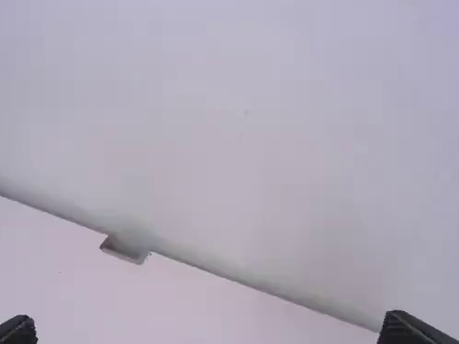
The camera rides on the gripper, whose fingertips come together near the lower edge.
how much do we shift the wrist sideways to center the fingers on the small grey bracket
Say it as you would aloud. Fourteen centimetres to the left
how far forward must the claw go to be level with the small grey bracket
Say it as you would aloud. Thirty-six centimetres
